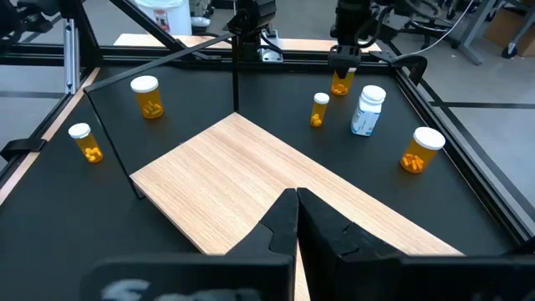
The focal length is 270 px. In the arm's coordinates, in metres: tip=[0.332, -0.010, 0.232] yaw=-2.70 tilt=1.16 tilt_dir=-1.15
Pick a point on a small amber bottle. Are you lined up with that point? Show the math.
Small amber bottle: at (80, 134)
Where the gripper would land, going straight down: below the picture
Offset right in the picture: about -0.278 m
Offset up in the picture: about 0.232 m
Picture right, in the arm's axes = (cos(yaw), sin(yaw)) = (cos(-2.70), sin(-2.70)) = (-0.904, -0.427)
Picture up, in the arm's axes = (-sin(yaw), cos(yaw)) = (0.427, -0.904)
Move = offset right * picture right + offset up * picture up = -0.278 * (-0.904, -0.427) + 0.232 * (0.427, -0.904) = (0.350, -0.091) m
Goal = tip + move = (0.332, -0.010) + (0.350, -0.091) = (0.682, -0.101) m
Length of the move = sqrt(0.350^2 + (-0.091)^2) = 0.362 m
Lined up (within 0.02 m)? 0.362 >= 0.02, so no
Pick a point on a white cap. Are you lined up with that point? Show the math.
White cap: at (428, 137)
Where the gripper would land, going straight down: below the picture
Offset right in the picture: about 0.242 m
Offset up in the picture: about 0.248 m
Picture right, in the arm's axes = (cos(yaw), sin(yaw)) = (cos(-2.70), sin(-2.70)) = (-0.904, -0.427)
Picture up, in the arm's axes = (-sin(yaw), cos(yaw)) = (0.427, -0.904)
Move = offset right * picture right + offset up * picture up = 0.242 * (-0.904, -0.427) + 0.248 * (0.427, -0.904) = (-0.113, -0.328) m
Goal = tip + move = (0.332, -0.010) + (-0.113, -0.328) = (0.219, -0.338) m
Length of the move = sqrt((-0.113)^2 + (-0.328)^2) = 0.347 m
Lined up (within 0.02 m)? 0.347 >= 0.02, so no
